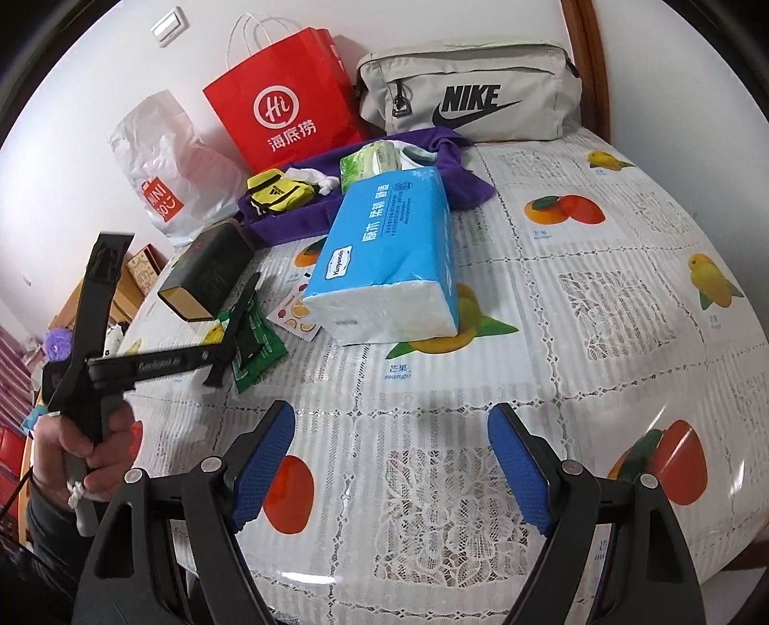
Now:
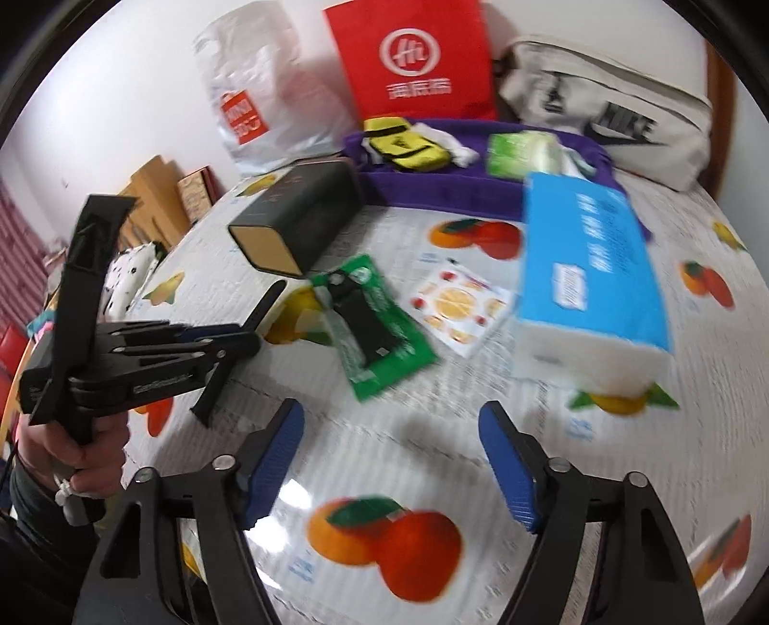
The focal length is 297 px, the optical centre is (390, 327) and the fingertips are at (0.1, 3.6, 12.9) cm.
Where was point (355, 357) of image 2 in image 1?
[239, 364]
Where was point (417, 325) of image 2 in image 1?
[279, 329]
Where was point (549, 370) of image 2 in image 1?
[359, 331]
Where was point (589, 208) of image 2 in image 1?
[382, 195]
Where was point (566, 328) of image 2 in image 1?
[332, 293]
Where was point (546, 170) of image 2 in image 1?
[375, 174]
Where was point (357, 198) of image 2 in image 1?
[248, 247]
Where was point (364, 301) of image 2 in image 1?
[248, 323]
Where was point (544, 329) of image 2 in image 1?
[319, 299]
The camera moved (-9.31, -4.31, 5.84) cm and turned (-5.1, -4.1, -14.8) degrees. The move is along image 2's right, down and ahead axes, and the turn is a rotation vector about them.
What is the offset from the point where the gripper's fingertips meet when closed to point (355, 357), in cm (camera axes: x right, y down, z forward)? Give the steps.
Same point in image 1: (239, 364)
Lens distortion: too large to triangulate
Estimated depth ≈ 18.8 cm
Right of the camera = (x − centre x) × depth / focal length = (355 − 390) × 18.8 / 297 = -2.2 cm
Down from the camera = (y − centre y) × depth / focal length = (357 − 327) × 18.8 / 297 = 1.9 cm
Offset = (right, down, depth) − fingertips = (-2.2, 1.9, 18.8) − (0.1, 3.6, 12.9) = (-2.3, -1.7, 5.9) cm
Would the fingertips close on that exact spot? no
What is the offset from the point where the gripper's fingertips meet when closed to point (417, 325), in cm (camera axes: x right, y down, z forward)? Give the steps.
Same point in image 1: (279, 329)
Lens distortion: small
Without the rotation = (279, 329) rotated by (5.1, 4.1, 14.8) degrees = (308, 278)
Disparity in x = 308 − 417 = -109 px
Pixels from centre = 308 − 390 = -82 px
Depth = (focal length × move right − pixels from centre × move ahead) / disparity = (297 × (-9.31) − (-82) × 5.84) / (-109) = (-2765.07 − (-478.88)) / (-109) = -2286.19 / (-109) = 21.0 cm
Right of the camera = (x − centre x) × depth / focal length = (417 − 390) × 21.0 / 297 = 1.9 cm
Down from the camera = (y − centre y) × depth / focal length = (325 − 327) × 21.0 / 297 = -0.1 cm
Offset = (right, down, depth) − fingertips = (1.9, -0.1, 21.0) − (0.1, 3.6, 12.9) = (1.8, -3.7, 8.1) cm
Would the fingertips close on that exact spot? no
